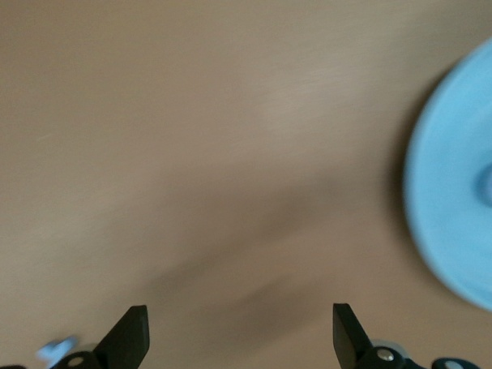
> Find a blue round plate. Give the pixel, then the depth in centimeters. If it isn't there, say NOT_FOUND.
[462, 235], 22.6 centimetres
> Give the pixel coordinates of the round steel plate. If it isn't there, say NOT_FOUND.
NOT_FOUND
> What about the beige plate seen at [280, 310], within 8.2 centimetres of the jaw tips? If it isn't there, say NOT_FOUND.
NOT_FOUND
